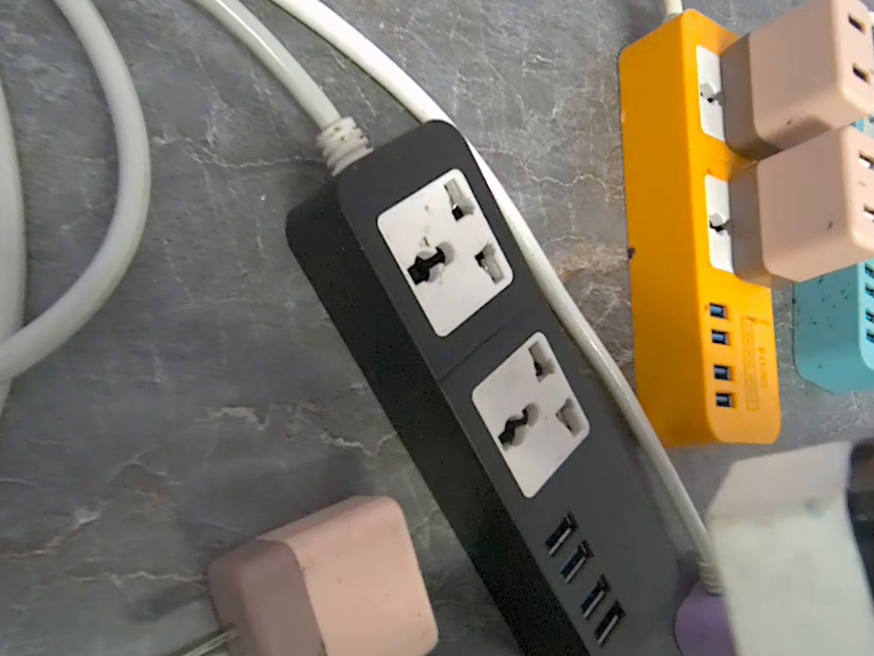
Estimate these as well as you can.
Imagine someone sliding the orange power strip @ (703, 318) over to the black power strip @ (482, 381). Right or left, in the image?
Left
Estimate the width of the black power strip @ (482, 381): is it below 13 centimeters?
Yes
